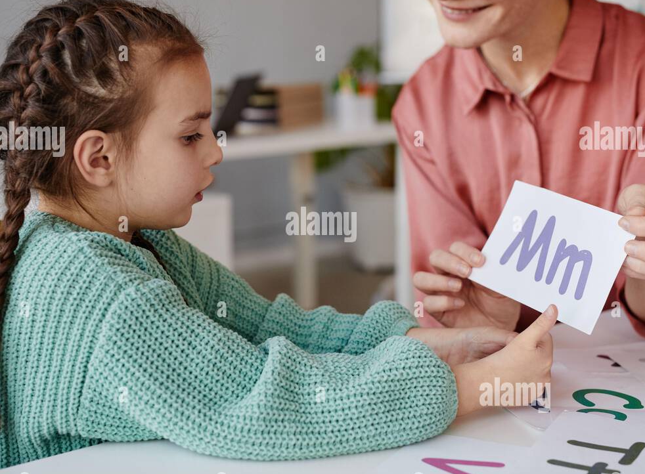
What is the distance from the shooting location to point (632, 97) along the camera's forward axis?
1.36 metres

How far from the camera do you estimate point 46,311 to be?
0.85 m

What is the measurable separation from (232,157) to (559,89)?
1688mm

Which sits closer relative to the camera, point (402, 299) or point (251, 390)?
point (251, 390)

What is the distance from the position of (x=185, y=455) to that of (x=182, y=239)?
0.40 meters

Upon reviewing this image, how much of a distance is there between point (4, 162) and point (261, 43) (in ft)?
11.0

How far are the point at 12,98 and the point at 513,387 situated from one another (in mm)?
649

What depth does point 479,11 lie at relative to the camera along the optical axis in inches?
52.2

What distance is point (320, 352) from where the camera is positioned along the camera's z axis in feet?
3.67

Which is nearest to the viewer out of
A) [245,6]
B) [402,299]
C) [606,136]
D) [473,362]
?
[473,362]

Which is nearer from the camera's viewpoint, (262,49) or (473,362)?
(473,362)

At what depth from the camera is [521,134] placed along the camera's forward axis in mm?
1422

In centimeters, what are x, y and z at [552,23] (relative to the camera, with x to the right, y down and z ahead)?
(38, -36, 142)

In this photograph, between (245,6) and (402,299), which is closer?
(402,299)

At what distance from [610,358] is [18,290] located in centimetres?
74

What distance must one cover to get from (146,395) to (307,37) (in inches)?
150

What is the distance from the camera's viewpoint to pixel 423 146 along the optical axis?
149 cm

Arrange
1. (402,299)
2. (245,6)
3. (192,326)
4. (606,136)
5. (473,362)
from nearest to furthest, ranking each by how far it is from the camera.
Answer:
(192,326) < (473,362) < (606,136) < (402,299) < (245,6)

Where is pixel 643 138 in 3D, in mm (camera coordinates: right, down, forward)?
(504, -155, 1335)

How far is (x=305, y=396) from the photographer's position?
0.84 meters

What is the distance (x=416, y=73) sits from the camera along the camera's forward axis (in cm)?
157

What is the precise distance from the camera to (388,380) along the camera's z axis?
85 cm

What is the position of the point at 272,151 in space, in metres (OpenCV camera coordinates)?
(-0.18, -0.31, 3.03)
